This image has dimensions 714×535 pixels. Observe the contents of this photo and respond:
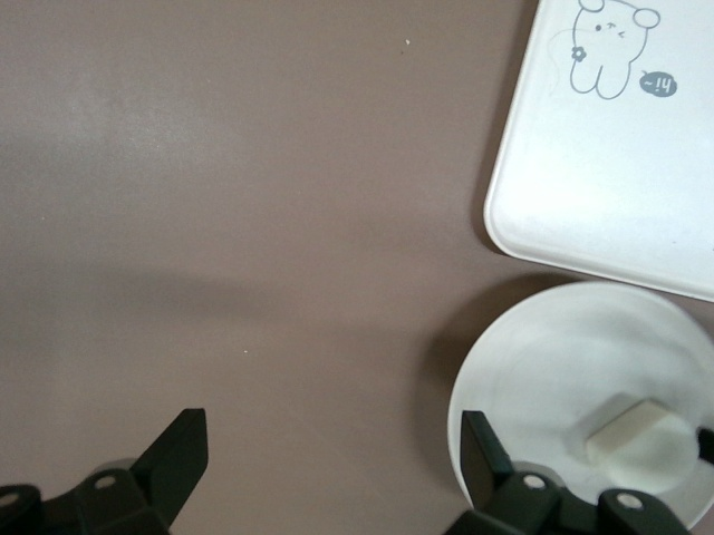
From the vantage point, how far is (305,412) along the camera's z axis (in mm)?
333

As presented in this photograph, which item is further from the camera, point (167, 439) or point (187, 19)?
point (187, 19)

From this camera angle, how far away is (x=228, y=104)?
0.941 feet

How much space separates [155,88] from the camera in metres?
0.282

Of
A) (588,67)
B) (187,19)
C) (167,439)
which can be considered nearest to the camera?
(167,439)

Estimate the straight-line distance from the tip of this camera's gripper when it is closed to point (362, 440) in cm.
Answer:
19.1

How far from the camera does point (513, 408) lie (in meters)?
0.342

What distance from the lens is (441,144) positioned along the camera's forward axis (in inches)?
11.91

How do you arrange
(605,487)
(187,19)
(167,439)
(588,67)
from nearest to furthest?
1. (167,439)
2. (187,19)
3. (588,67)
4. (605,487)

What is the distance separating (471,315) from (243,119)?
0.216m

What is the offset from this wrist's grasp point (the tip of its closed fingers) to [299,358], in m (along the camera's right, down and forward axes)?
(-0.035, 0.002, 0.160)

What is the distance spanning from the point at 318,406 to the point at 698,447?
0.305 meters

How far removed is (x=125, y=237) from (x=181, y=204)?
1.80 inches

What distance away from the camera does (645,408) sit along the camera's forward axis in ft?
1.154

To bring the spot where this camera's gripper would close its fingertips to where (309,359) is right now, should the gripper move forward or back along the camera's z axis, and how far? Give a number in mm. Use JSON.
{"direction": "forward", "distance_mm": 161}

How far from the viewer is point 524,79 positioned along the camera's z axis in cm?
29.5

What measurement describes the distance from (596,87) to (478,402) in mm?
244

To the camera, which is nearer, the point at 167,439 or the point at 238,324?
the point at 167,439

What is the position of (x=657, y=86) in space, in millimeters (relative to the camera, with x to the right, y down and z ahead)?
(209, -131, 302)

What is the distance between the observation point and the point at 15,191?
11.30 inches

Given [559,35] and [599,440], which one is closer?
[559,35]

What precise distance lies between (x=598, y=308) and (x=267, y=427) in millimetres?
267

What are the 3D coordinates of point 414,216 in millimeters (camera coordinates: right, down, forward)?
(39, -40, 311)

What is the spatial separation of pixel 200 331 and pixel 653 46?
377 millimetres

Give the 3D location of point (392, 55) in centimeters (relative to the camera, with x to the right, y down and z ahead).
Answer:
(2.1, -14.6, 28.9)

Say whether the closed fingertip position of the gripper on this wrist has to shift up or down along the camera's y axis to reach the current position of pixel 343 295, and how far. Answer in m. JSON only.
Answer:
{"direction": "up", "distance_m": 0.045}

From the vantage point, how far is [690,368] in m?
0.340
